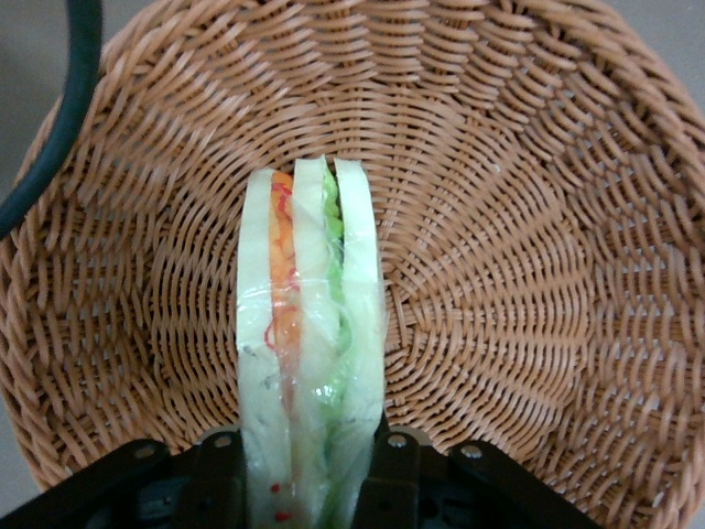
Q1. The spot at pixel x=635, y=376 is how far from the camera?
A1. 18.8 cm.

Q2. Depth to the basket at pixel x=529, y=276, please.
A2. The camera is 19.8 cm from the basket at pixel x=529, y=276.

Q3. Measure the straight-line distance from the basket at pixel x=529, y=276 to the sandwich at pixel x=308, y=331.
A3. The distance is about 12.0 cm.

Q4. In this image, is the sandwich at pixel x=308, y=331 over 20 cm away from the camera?
A4. no

